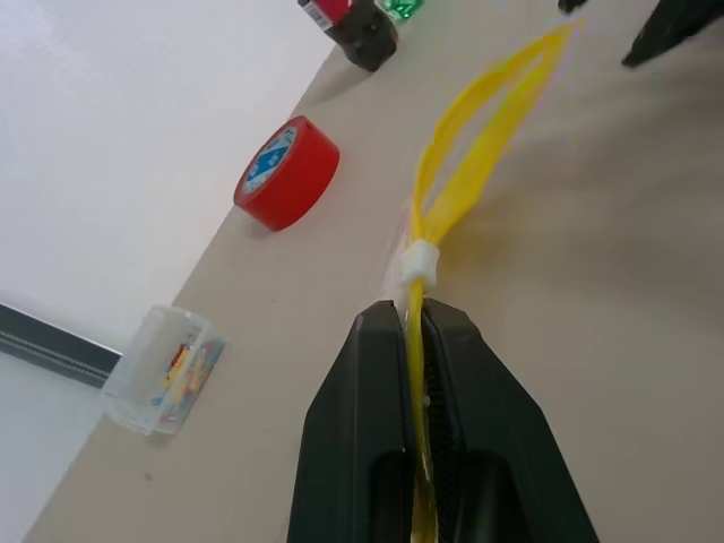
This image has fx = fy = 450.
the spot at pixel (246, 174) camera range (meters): 0.476
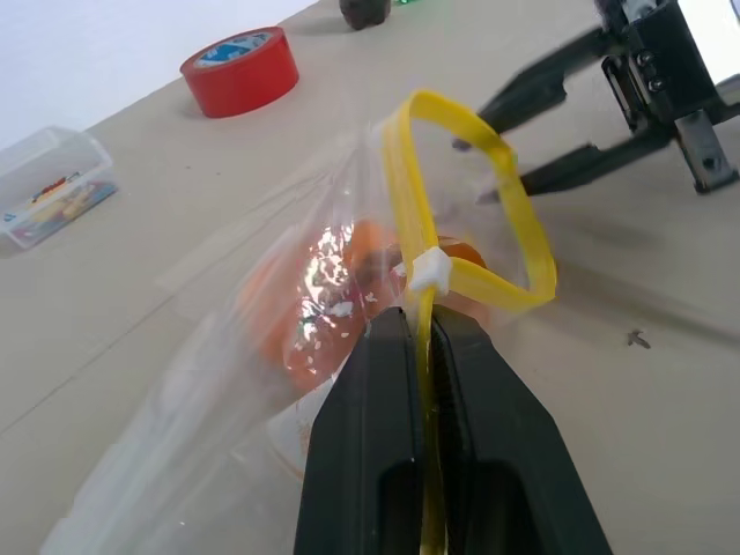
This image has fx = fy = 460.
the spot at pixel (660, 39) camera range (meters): 0.153
